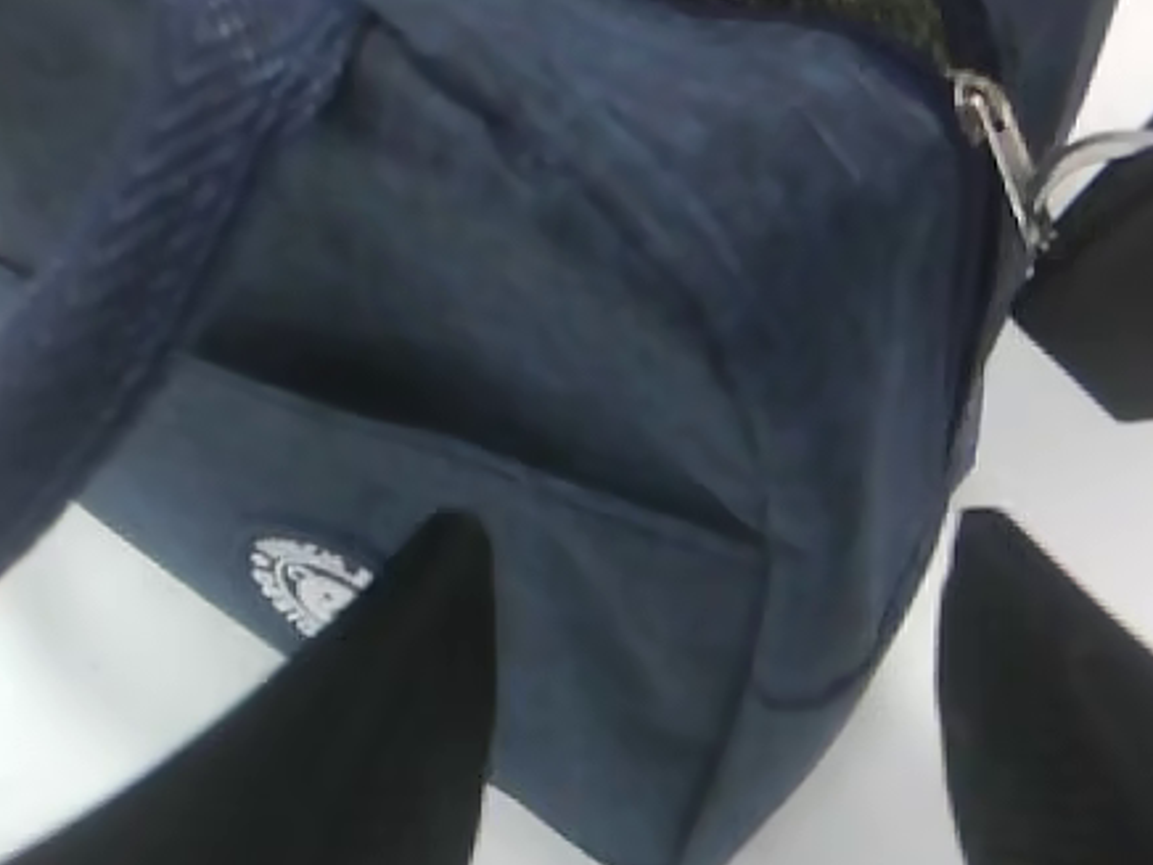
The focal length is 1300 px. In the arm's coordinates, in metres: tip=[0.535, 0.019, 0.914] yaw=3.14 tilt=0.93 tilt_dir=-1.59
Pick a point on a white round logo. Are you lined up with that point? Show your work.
White round logo: at (308, 585)
Going straight down, the gripper lands at: (694, 768)
Gap right in the image ≈ -0.060 m
Gap up in the image ≈ 0.028 m
Image right, in the arm's axes = (cos(yaw), sin(yaw)) = (cos(3.14), sin(3.14)) = (-1.000, 0.002)
Image up, in the arm's axes = (-sin(yaw), cos(yaw)) = (-0.002, -1.000)
Move = gap right * image right + gap up * image up = -0.060 * (-1.000, 0.002) + 0.028 * (-0.002, -1.000) = (0.060, -0.028) m
New position = tip + move = (0.535, 0.019) + (0.060, -0.028) = (0.595, -0.009) m
Length of the move = sqrt(0.060^2 + (-0.028)^2) = 0.066 m
Lined up (within 0.02 m)? 0.066 >= 0.02, so no
